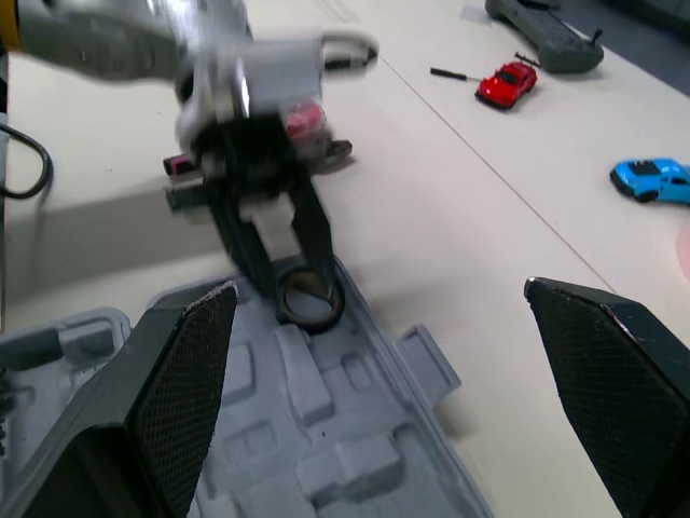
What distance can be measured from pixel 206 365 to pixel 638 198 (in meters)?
0.439

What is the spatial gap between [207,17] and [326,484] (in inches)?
9.92

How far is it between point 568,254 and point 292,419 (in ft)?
0.829

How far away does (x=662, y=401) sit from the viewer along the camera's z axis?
6.0 cm

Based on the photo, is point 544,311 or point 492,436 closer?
point 544,311

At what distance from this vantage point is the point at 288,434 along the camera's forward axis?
0.214 metres

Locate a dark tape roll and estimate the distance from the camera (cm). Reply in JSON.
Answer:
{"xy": [309, 301], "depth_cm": 26.7}

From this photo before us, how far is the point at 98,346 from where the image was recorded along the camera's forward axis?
229 mm

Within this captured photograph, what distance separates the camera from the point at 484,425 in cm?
23.3

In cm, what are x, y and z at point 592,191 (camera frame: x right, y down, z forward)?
(23.4, -6.4, 39.8)

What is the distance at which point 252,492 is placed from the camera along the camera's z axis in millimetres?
194

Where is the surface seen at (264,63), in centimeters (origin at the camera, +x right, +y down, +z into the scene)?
(-3.2, -7.8, 16.9)

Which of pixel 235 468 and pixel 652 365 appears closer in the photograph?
pixel 652 365

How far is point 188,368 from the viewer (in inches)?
2.84

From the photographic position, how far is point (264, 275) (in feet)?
0.744

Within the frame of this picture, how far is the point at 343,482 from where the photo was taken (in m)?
0.196

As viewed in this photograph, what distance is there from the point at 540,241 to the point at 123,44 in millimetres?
322

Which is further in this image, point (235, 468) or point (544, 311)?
point (235, 468)
